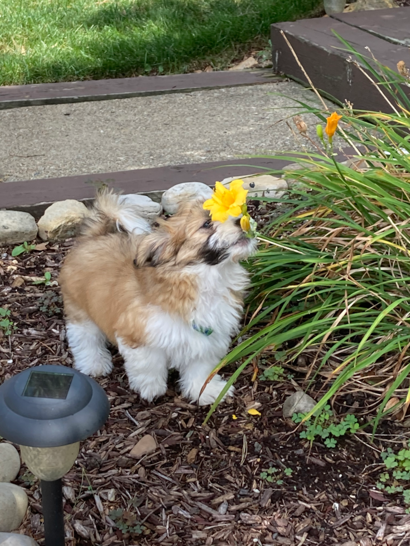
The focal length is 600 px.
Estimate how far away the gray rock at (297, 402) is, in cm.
304.1
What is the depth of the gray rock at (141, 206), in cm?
444.5
